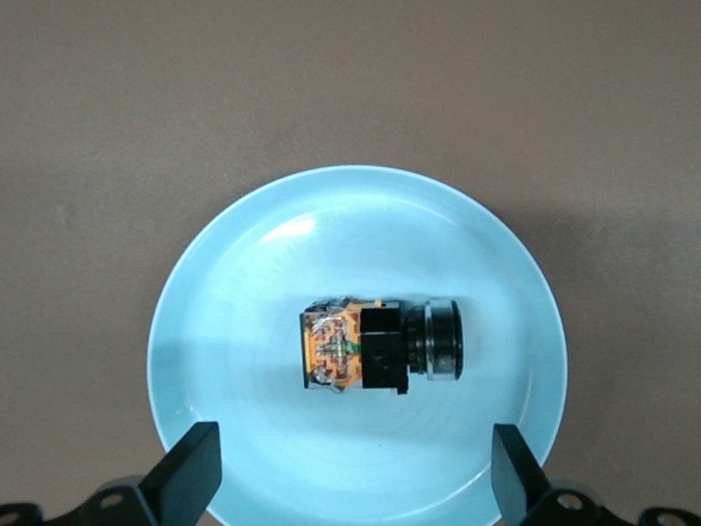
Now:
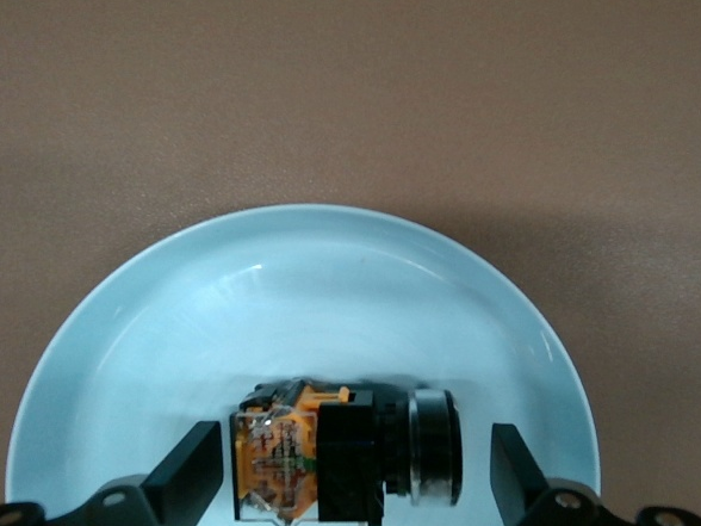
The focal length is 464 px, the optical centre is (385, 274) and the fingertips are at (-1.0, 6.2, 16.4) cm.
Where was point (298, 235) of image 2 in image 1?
[341, 190]
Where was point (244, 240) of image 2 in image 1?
[303, 195]
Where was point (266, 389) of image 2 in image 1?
[321, 301]
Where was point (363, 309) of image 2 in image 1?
[390, 244]
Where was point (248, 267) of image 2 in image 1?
[305, 215]
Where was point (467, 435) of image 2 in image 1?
[467, 331]
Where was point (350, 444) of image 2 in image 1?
[384, 334]
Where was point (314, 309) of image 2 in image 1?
[353, 245]
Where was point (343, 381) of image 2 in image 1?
[376, 297]
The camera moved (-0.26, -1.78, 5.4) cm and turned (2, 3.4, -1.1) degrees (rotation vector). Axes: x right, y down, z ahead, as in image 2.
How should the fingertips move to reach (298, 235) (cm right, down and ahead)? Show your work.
In image 1: (341, 190)
Lens distortion: small
Without the rotation = (341, 190) rotated by (-2, -3.4, 1.1) degrees = (315, 205)
Shift in y = 205 − 235 = -30 px
Pixels from centre = 205 − 274 = -69 px
Depth = (focal length × move down − pixels from centre × move ahead) ÷ shift = (464 × (-1.78) − (-69) × 5.4) ÷ (-30) = (-825.92 − (-372.6)) ÷ (-30) = -453.32 ÷ (-30) = 15.1 cm
Right of the camera = (x − centre x) × depth ÷ focal length = (298 − 385) × 15.1 ÷ 464 = -2.8 cm
Down from the camera = (y − centre y) × depth ÷ focal length = (235 − 274) × 15.1 ÷ 464 = -1.3 cm
From the fingertips = (right, down, depth) − fingertips = (-2.8, -1.3, 15.1) − (-1.0, 6.2, 16.4) = (-1.8, -7.5, -1.3) cm
Between the fingers? no
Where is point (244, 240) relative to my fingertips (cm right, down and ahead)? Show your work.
In image 1: (303, 195)
Lens distortion: small
Without the rotation = (303, 195) rotated by (-2, -3.4, 1.1) degrees = (276, 209)
Shift in x = 276 − 244 = 32 px
Pixels from centre = 276 − 385 = -109 px
Depth = (focal length × move right − pixels from centre × move ahead) ÷ shift = (464 × (-0.26) − (-109) × 5.4) ÷ 32 = (-120.64 − (-588.6)) ÷ 32 = 467.96 ÷ 32 = 14.6 cm
Right of the camera = (x − centre x) × depth ÷ focal length = (244 − 385) × 14.6 ÷ 464 = -4.4 cm
Down from the camera = (y − centre y) × depth ÷ focal length = (240 − 274) × 14.6 ÷ 464 = -1.1 cm
From the fingertips = (right, down, depth) − fingertips = (-4.4, -1.1, 14.6) − (-1.0, 6.2, 16.4) = (-3.4, -7.3, -1.8) cm
Between the fingers? no
